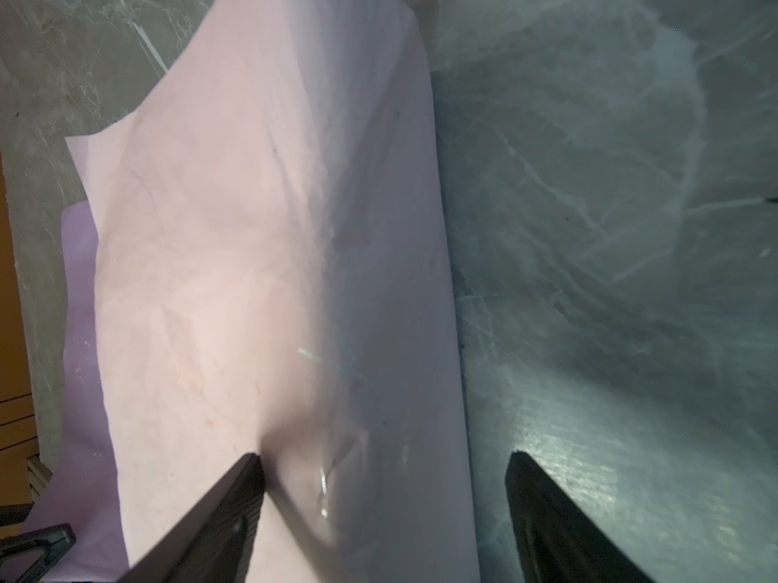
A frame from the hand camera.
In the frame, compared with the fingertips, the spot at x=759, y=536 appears lower.
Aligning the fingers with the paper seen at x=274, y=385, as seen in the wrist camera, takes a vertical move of 2.3 cm up.
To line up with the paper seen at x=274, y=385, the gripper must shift left.
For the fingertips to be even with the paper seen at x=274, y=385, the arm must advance 0.7 cm.
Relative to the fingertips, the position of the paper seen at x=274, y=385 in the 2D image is higher.
